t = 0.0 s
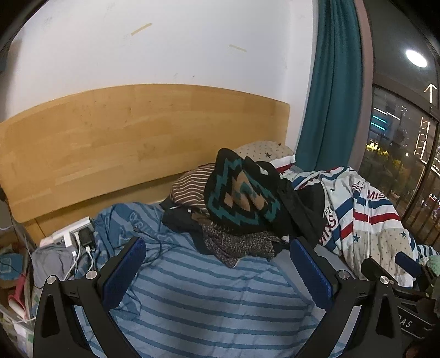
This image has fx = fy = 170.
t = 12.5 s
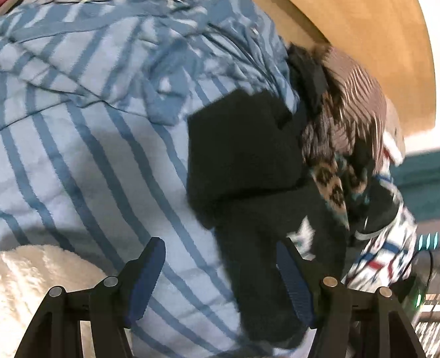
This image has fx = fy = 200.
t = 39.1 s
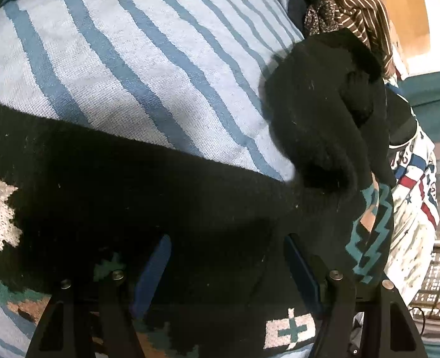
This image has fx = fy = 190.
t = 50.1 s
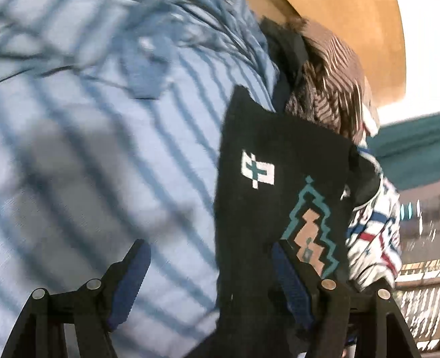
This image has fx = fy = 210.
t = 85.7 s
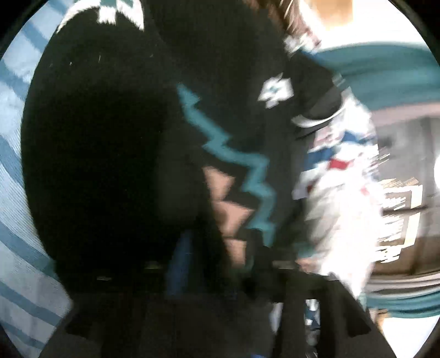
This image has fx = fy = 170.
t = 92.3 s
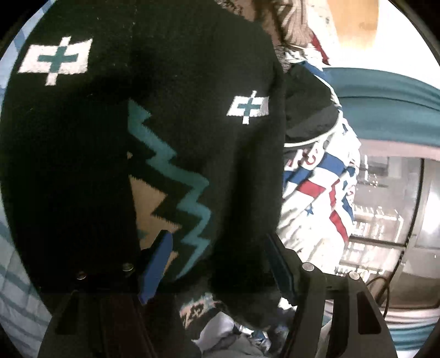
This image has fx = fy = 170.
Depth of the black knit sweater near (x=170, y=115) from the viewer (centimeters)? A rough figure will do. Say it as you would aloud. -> Fifteen centimetres.
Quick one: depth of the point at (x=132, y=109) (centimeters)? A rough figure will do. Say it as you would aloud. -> Thirteen centimetres.
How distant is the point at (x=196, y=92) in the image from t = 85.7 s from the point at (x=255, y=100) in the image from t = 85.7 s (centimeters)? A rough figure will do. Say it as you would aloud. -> Nine centimetres.
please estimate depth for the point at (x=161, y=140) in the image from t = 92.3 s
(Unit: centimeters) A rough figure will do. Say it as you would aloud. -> Sixteen centimetres.
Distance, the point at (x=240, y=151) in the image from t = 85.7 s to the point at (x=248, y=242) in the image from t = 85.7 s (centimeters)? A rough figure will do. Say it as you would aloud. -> Ten centimetres.
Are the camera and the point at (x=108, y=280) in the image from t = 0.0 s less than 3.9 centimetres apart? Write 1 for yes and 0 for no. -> 0
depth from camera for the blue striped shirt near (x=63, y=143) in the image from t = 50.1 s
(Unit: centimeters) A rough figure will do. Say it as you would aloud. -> Eleven centimetres.
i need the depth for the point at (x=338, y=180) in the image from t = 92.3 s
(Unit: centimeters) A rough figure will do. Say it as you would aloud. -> Thirty-seven centimetres.
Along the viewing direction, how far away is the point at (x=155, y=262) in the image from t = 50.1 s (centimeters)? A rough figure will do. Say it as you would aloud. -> Fifteen centimetres.
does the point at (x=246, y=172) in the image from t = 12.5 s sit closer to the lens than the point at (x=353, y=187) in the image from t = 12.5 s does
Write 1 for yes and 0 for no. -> 1
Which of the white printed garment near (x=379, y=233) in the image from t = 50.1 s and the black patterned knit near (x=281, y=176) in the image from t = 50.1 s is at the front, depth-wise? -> The black patterned knit.
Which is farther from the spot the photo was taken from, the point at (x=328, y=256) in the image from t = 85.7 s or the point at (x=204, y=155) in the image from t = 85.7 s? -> The point at (x=328, y=256) in the image from t = 85.7 s.
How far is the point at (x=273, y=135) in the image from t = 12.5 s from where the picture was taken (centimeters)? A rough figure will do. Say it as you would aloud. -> Twenty-seven centimetres.
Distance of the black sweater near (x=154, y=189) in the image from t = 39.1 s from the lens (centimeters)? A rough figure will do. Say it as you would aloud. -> Eleven centimetres.
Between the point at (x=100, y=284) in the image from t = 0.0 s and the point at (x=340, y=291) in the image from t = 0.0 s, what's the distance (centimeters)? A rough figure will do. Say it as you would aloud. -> Eleven centimetres.
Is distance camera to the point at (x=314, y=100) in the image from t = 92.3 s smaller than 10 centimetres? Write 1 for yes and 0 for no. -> 0
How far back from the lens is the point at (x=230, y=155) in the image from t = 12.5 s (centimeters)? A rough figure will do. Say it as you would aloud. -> Twenty-six centimetres.
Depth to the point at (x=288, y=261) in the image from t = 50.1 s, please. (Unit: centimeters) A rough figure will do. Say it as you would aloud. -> Nine centimetres.
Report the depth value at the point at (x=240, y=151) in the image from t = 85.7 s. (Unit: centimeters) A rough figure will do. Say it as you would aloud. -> Eighteen centimetres.
